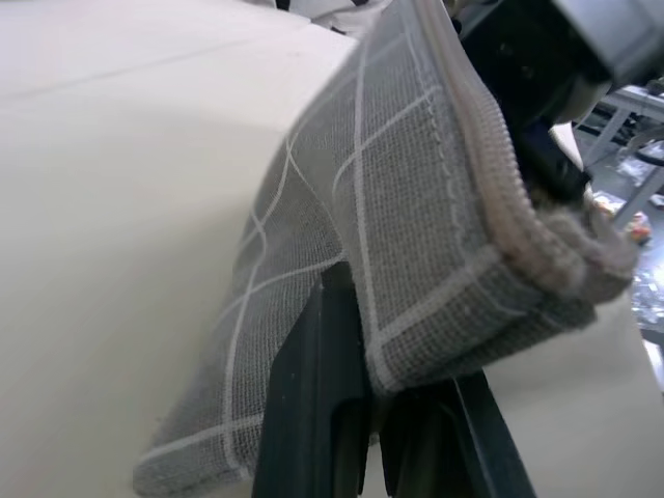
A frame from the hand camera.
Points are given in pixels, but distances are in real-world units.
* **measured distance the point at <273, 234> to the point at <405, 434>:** 89 mm
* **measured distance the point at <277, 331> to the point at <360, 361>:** 36 mm
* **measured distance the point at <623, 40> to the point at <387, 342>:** 132 mm
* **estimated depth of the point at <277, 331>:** 93 mm
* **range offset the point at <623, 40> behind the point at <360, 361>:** 65 mm
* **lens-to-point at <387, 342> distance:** 60 mm
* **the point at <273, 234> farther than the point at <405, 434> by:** 77 mm
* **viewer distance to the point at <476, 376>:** 62 mm
